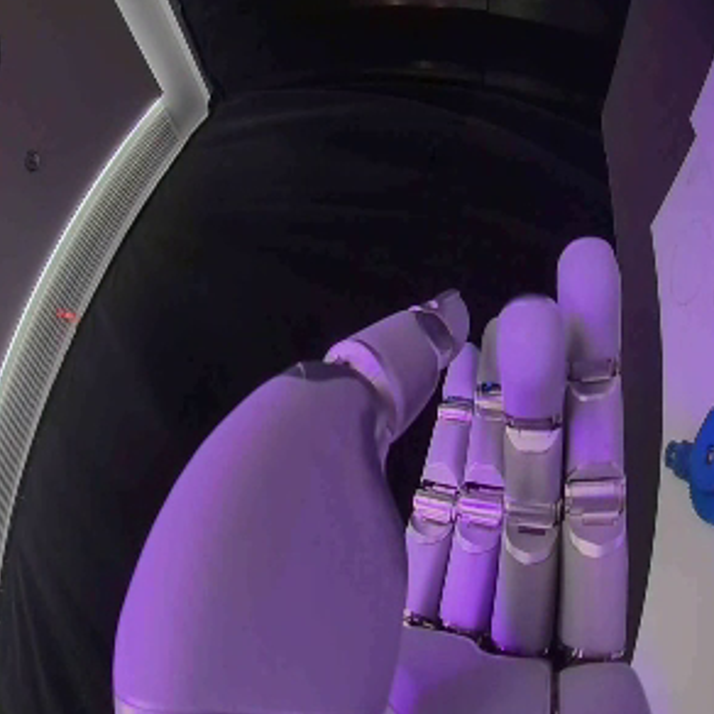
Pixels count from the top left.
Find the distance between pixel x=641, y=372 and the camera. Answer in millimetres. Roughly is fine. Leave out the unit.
267
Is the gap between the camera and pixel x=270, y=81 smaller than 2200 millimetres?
Yes
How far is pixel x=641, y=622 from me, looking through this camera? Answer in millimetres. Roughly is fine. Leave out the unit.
162
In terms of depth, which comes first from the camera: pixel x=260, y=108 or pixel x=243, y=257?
pixel x=243, y=257
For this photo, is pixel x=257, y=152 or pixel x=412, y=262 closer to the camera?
pixel x=412, y=262
